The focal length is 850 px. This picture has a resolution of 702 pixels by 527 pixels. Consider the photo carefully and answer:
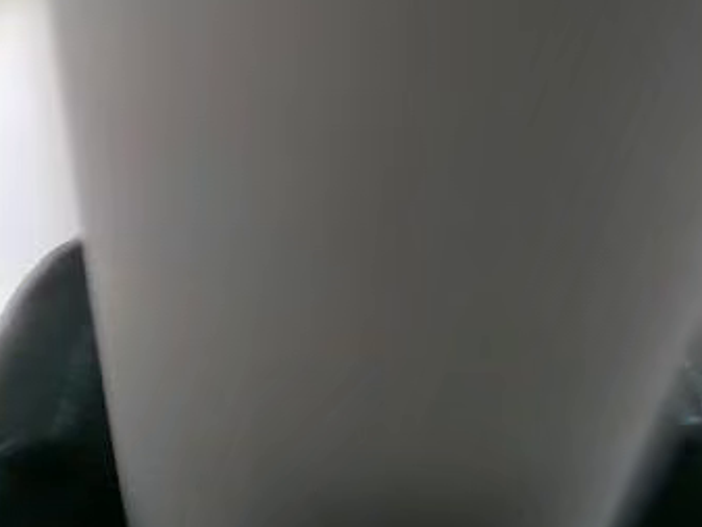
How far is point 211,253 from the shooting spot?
62 mm

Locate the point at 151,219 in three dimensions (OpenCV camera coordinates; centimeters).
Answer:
(-1.5, -0.3, 6.3)

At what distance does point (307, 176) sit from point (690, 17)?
25 mm

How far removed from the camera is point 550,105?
2.09 inches

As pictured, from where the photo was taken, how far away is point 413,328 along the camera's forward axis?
0.063 meters

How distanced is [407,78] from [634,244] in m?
0.021

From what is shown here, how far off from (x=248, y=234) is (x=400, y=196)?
1.1 cm

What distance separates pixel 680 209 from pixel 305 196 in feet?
0.086

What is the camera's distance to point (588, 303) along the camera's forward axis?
6.4 cm

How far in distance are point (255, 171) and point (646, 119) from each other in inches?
1.00

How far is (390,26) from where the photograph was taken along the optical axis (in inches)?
1.98

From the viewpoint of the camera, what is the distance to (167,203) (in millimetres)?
61

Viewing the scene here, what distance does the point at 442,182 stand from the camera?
5.6 cm

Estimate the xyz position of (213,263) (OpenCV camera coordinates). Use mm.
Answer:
(-10, 0, 62)

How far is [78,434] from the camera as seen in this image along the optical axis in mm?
62

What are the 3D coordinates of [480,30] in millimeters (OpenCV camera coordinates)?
(8, -14, 50)

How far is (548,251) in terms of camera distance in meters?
0.060

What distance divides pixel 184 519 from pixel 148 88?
1.25 inches
